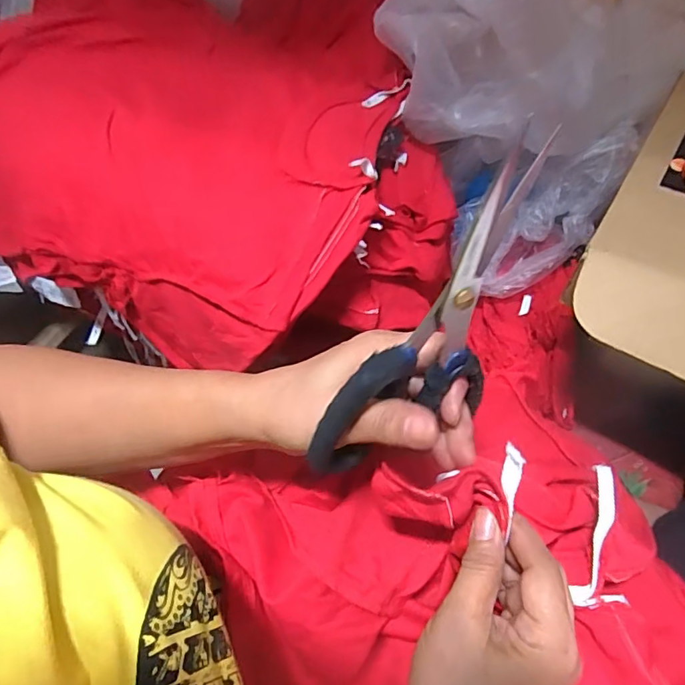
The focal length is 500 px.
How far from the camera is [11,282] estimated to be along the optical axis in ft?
2.184

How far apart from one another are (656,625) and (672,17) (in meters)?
0.549

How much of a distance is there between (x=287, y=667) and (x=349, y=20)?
662 mm

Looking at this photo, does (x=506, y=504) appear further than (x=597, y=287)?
No

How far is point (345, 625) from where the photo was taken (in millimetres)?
295

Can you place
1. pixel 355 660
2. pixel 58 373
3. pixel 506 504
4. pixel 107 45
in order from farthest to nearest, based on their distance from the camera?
pixel 107 45 > pixel 58 373 > pixel 355 660 > pixel 506 504

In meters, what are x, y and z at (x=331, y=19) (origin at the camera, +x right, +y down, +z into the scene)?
(-0.011, -0.377, 0.648)

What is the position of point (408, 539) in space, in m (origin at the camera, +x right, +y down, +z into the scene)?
(0.043, 0.130, 0.313)

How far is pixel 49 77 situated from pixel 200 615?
0.616 m

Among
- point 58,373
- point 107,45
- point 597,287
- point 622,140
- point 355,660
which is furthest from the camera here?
point 107,45

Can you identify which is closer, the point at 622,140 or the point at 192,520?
the point at 192,520

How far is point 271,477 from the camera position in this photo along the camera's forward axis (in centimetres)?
38.0

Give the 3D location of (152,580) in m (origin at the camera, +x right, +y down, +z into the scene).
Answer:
(-0.083, 0.105, 0.213)

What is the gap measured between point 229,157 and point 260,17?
0.983 feet

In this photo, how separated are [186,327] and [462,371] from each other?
354 mm

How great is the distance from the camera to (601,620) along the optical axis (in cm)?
28.8

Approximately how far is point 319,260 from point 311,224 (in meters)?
0.036

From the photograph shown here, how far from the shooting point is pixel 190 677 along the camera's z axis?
7.81 inches

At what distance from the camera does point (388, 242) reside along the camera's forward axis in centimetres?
53.8

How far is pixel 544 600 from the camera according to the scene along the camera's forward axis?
215 millimetres

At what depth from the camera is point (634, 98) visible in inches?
22.45

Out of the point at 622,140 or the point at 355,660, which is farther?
the point at 622,140

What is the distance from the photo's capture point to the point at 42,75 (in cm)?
60.9
